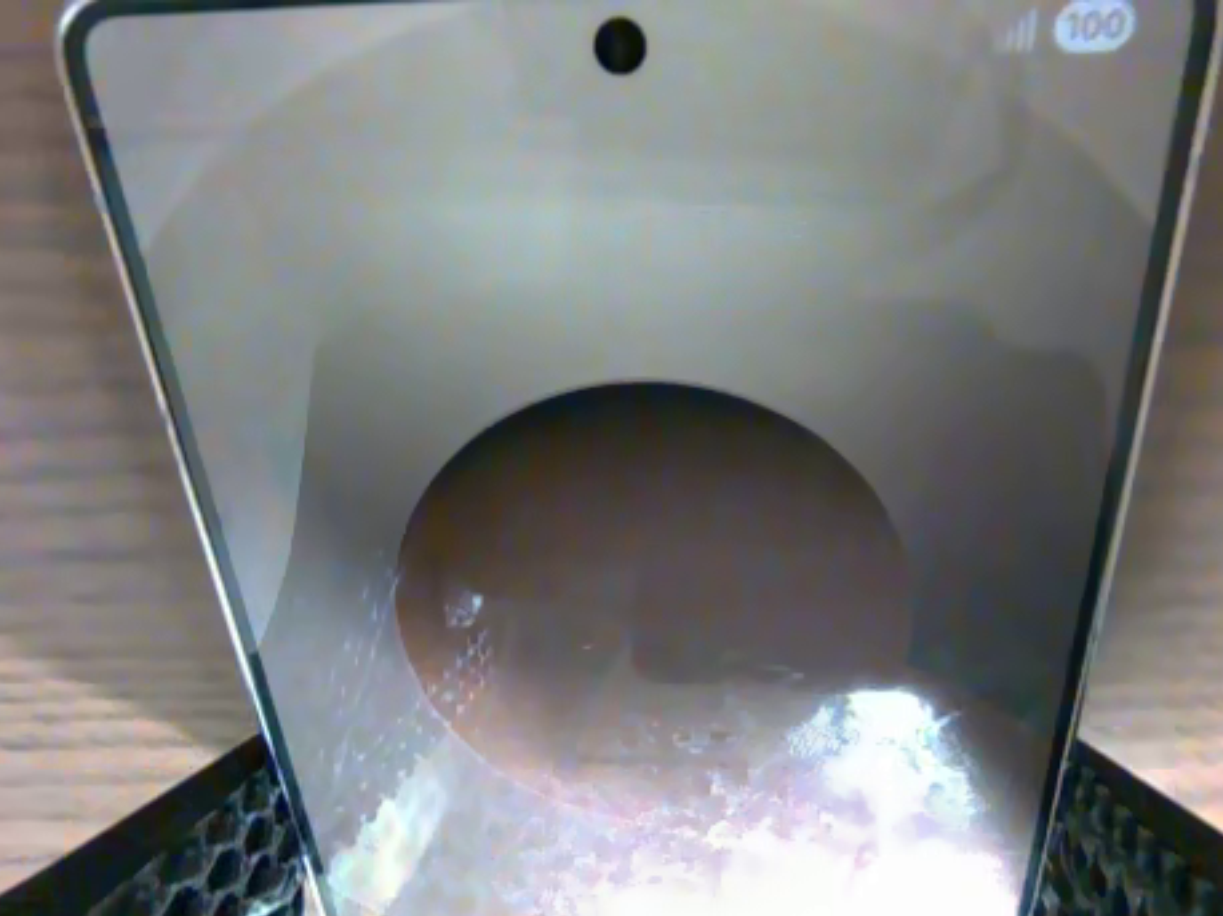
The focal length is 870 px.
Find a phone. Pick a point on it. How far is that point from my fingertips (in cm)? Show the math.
Where the fingertips would meet: at (660, 789), depth ≈ 9.5 cm
Phone: at (647, 292), depth ≈ 6.1 cm
Forward = object depth - fingertip depth = 6.1 - 9.5 = -3.4 cm
Right of the fingertips ≈ -0.1 cm
Down from the fingertips ≈ -4.7 cm
Straight-line distance = sqrt(forward^2 + right^2 + down^2) = sqrt((-3.4)^2 + (-0.1)^2 + (-4.7)^2) = 5.8 cm
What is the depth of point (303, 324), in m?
0.06
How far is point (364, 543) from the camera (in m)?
0.07
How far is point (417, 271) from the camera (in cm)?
6.1
